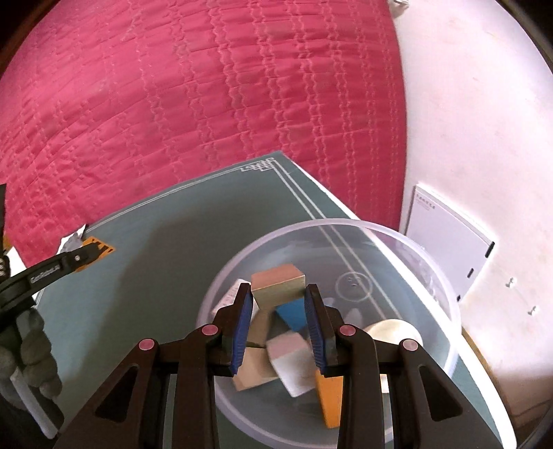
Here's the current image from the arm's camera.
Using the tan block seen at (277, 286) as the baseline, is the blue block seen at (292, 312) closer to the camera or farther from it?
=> Farther
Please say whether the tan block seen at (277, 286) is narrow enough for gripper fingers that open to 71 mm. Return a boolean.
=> True
